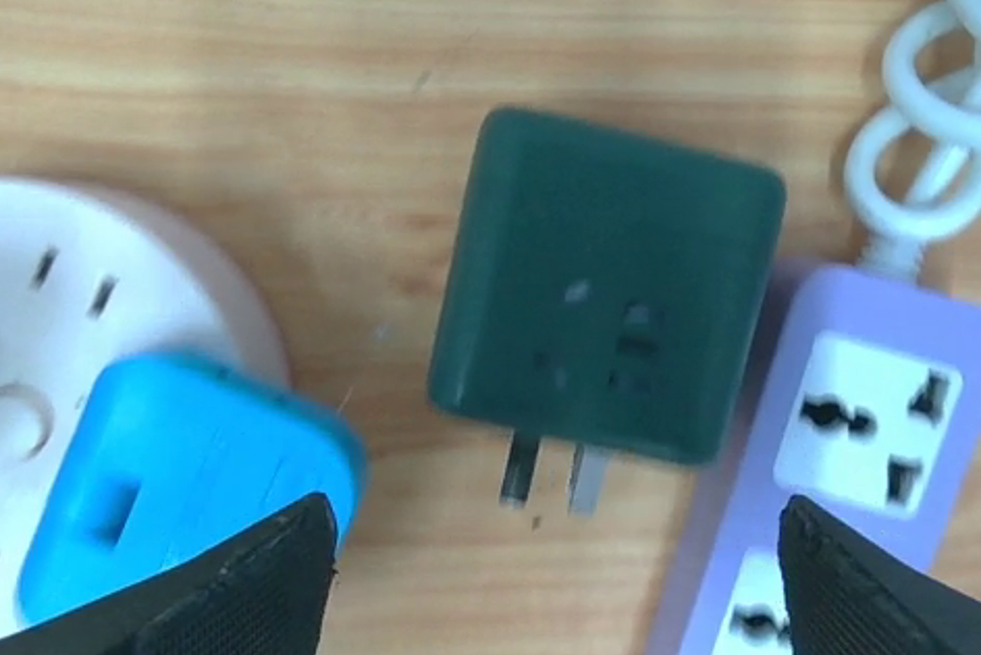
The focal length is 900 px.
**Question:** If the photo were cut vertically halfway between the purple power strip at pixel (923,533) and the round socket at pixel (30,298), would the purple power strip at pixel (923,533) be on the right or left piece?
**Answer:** right

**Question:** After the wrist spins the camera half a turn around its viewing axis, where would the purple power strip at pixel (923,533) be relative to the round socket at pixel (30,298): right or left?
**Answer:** left

